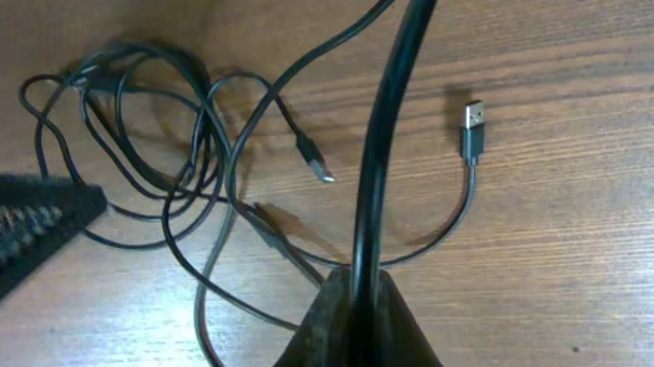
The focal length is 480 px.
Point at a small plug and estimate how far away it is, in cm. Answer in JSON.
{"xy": [307, 148], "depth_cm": 28.7}
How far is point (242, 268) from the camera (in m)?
0.316
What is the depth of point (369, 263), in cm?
8.3
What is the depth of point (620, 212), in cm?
24.6
